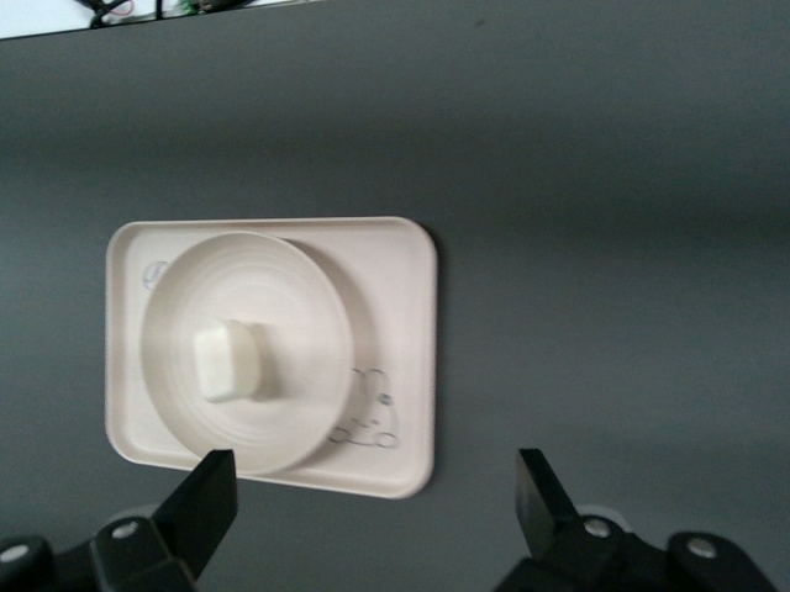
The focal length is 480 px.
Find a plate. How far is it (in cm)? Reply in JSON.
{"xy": [251, 278], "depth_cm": 40.8}
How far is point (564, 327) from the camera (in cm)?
35.1
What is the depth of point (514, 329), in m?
0.360
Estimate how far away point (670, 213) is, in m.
0.332
